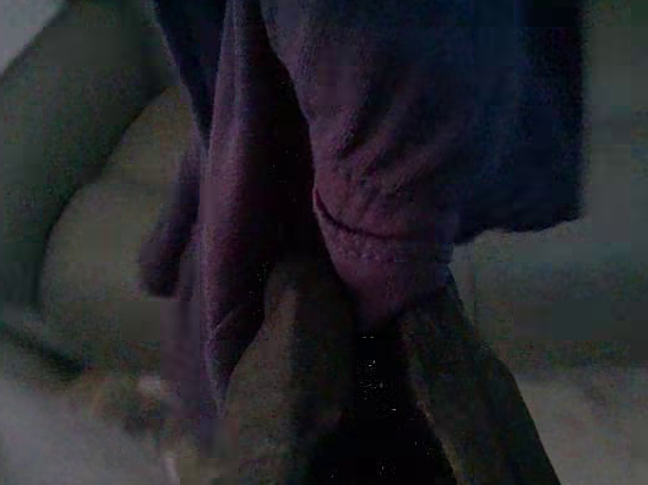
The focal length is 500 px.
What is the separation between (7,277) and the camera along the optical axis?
0.573 metres

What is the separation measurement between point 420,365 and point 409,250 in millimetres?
14

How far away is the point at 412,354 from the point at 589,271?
45.2cm

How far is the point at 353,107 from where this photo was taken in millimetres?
59

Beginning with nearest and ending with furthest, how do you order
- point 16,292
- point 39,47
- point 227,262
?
point 227,262 < point 16,292 < point 39,47

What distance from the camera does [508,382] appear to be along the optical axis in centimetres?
6.2

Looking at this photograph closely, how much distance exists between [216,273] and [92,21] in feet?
2.886

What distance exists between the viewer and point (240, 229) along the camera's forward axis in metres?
0.086

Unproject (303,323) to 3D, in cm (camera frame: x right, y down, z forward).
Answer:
(-0.3, 1.0, 6.3)

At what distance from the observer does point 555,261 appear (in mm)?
452

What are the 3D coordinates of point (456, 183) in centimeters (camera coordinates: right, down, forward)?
(1.7, -0.8, 6.2)

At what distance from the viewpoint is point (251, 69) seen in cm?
7.8

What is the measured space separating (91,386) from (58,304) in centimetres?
34.2

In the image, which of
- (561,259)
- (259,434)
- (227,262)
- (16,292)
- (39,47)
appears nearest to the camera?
(259,434)

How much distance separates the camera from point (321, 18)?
5.7 cm

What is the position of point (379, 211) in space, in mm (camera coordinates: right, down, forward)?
(7, -4, 62)

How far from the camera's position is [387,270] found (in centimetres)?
6.4

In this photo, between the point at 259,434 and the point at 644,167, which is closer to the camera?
the point at 259,434

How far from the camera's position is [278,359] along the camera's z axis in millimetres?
60

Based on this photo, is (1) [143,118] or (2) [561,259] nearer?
(2) [561,259]

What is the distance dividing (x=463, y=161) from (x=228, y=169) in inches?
1.71
